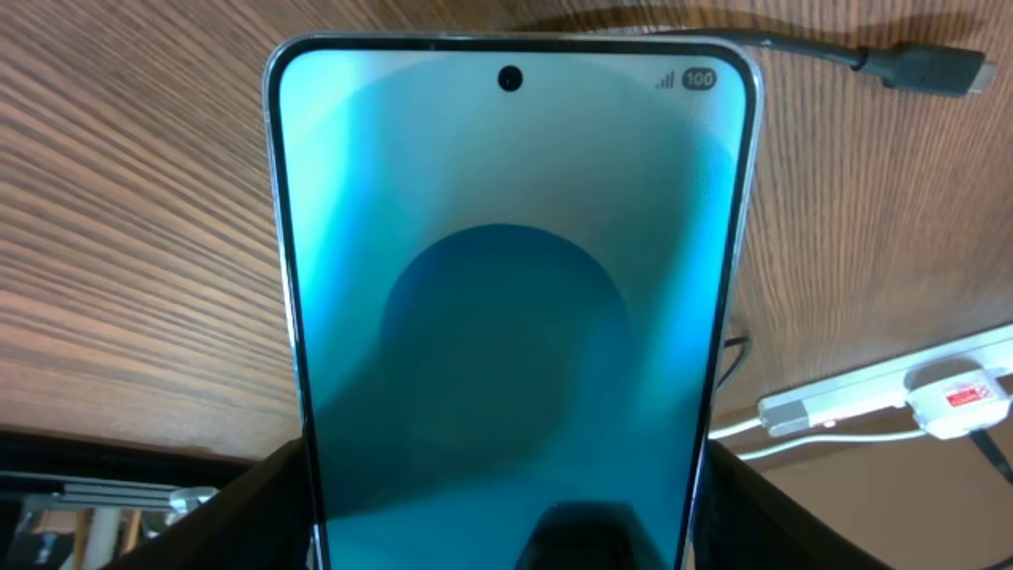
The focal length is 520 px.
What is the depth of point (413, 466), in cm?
9.0
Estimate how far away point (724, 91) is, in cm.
6.5
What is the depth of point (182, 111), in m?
0.124
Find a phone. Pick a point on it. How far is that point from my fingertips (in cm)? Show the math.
Where the fingertips would meet: pixel (502, 467), depth ≈ 9.5 cm
Phone: pixel (512, 171), depth ≈ 6.9 cm
Ahead = object depth - fingertip depth = 6.9 - 9.5 = -2.6 cm
Right of the fingertips ≈ 0.2 cm
Down from the fingertips ≈ -4.9 cm
Straight-line distance = √(ahead² + right² + down²) = √((-2.6)² + 0.2² + (-4.9)²) = 5.6 cm
